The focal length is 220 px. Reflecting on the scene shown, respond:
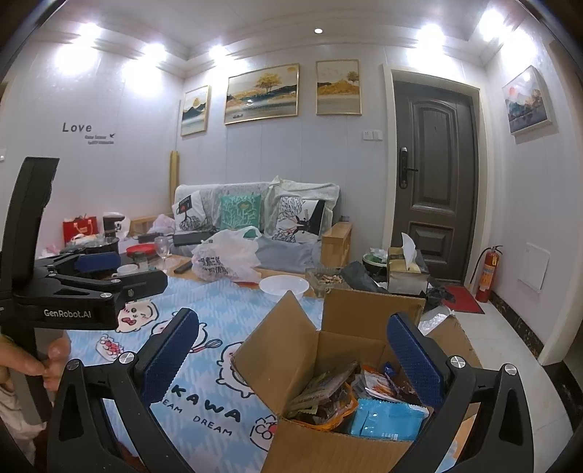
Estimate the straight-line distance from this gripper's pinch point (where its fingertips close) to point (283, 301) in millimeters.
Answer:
135

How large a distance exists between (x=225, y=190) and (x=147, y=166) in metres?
0.98

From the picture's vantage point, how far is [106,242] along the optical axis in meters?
0.62

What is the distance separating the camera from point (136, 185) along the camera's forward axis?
6.037 feet

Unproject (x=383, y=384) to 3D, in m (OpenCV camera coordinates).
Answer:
(0.107, 0.157, 0.207)

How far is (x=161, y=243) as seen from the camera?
2.430 feet

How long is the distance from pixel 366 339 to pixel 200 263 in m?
0.59

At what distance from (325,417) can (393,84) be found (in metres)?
2.45

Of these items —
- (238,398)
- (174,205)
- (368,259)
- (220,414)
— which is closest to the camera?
(220,414)

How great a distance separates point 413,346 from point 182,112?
3001 mm

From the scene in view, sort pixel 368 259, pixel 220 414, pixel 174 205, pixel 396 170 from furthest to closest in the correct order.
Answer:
1. pixel 174 205
2. pixel 396 170
3. pixel 368 259
4. pixel 220 414

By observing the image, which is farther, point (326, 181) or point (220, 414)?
point (326, 181)

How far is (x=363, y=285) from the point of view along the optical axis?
502 mm

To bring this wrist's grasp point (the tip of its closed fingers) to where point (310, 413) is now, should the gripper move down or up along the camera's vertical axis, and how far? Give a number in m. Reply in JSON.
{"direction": "down", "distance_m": 0.122}

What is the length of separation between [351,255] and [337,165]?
0.79 m

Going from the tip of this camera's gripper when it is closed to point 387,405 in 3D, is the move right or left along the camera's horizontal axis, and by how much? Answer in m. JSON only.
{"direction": "right", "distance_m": 0.084}

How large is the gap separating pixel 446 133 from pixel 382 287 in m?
2.07

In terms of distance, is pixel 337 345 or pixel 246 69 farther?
pixel 246 69

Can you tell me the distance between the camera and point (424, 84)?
148.0 cm

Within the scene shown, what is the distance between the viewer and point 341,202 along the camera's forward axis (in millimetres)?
1842

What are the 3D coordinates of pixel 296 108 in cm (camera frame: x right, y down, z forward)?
(5.5, -126.6, 175.7)

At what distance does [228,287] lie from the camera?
0.68 m

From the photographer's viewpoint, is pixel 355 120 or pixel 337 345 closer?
pixel 337 345

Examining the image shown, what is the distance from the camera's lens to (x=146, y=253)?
0.86 meters

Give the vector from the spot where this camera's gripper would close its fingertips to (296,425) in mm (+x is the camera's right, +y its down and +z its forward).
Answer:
(3, 113, 16)

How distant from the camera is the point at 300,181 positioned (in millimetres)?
1905

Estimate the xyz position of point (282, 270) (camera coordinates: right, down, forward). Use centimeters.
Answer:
(-4.3, 12.5, 123.5)
